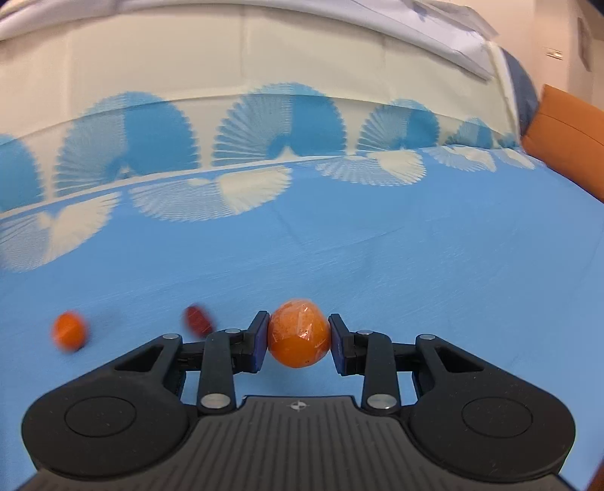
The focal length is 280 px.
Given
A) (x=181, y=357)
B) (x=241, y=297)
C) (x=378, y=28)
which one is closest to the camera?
(x=181, y=357)

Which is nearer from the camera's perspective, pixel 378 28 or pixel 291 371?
pixel 291 371

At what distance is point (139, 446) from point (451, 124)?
2.785ft

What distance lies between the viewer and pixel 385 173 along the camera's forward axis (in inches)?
19.49

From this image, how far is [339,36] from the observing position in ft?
1.495

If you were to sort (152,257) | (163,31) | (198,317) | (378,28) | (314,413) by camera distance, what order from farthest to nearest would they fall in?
(378,28) → (163,31) → (152,257) → (198,317) → (314,413)

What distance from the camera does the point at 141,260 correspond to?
29.2 centimetres

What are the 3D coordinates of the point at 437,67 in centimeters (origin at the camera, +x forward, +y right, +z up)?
(56.6, 36.7, 49.8)

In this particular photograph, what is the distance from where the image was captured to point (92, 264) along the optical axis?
283 mm

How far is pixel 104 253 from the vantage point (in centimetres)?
30.1

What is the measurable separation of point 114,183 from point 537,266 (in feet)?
2.227

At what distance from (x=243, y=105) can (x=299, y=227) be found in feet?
0.900

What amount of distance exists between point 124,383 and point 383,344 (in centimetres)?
7.9

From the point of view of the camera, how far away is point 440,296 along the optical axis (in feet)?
0.836

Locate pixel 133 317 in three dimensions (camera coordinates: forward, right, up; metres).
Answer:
(0.227, -0.156, -0.060)

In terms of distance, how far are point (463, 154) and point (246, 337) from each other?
0.746 meters

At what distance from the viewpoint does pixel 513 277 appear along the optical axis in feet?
0.903

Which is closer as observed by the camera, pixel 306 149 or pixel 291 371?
pixel 291 371

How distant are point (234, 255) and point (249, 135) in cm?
28.1

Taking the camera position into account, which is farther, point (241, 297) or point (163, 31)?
point (163, 31)

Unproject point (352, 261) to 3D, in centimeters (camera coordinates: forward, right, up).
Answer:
(29.7, 5.5, -0.9)

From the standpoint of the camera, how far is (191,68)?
0.385 metres

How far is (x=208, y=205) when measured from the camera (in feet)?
1.275
